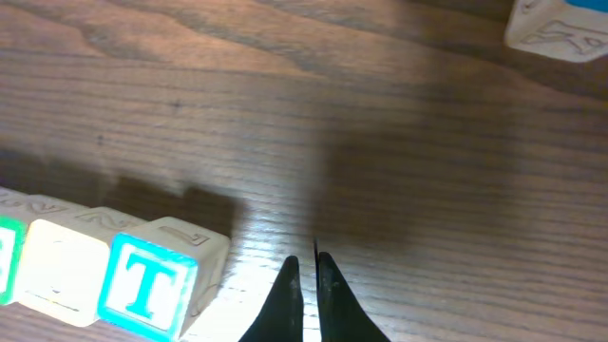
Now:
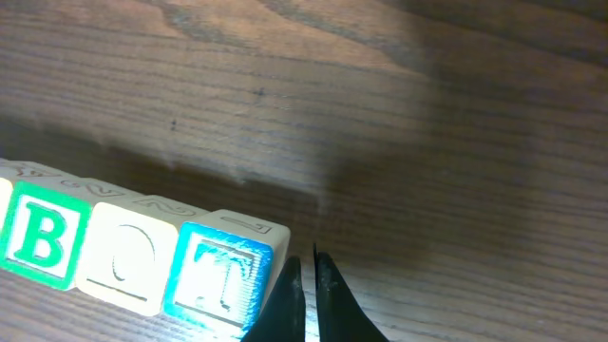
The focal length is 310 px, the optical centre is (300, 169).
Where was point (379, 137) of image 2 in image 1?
[288, 139]
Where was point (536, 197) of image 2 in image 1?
[434, 186]
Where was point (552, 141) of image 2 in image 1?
[446, 132]
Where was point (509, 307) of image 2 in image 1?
[416, 290]
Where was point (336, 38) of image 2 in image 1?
[243, 47]
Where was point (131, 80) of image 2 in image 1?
[58, 99]
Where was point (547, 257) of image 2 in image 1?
[447, 242]
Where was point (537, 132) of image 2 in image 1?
[432, 125]
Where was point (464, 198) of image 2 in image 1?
[368, 191]
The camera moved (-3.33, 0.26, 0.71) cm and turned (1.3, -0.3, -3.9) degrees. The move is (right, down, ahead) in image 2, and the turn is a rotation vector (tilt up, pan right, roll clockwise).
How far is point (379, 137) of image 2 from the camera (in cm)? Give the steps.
In image 1: (288, 139)
Lens distortion: small
Corrected for the turn = (288, 139) rotated by (-1.3, 0.3, 3.9) degrees = (291, 145)
Shift in x = 291 - 379 = -88 px
Pixels from centre = 291 - 300 = -9 px
Depth = (focal length × move right - pixels from centre × move ahead) / shift = (310 × (-3.33) - (-9) × 0.71) / (-88) = (-1032.3 - (-6.39)) / (-88) = -1025.91 / (-88) = 11.7 cm
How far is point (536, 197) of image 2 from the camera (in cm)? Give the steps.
In image 1: (434, 186)
Lens distortion: small
Corrected for the turn = (434, 186) rotated by (-1.3, 0.3, 3.9) degrees = (434, 202)
Shift in x = 434 - 536 = -102 px
Pixels from centre = 434 - 300 = 134 px
Depth = (focal length × move right - pixels from centre × move ahead) / shift = (310 × (-3.33) - 134 × 0.71) / (-102) = (-1032.3 - 95.14) / (-102) = -1127.44 / (-102) = 11.1 cm
